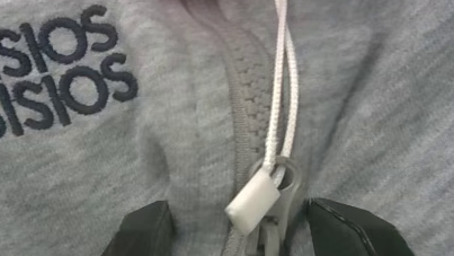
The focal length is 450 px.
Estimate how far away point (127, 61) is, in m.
0.11
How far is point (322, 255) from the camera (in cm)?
9.6
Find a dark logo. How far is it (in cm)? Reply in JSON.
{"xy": [30, 104], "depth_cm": 10.3}
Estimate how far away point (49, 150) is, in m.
0.10
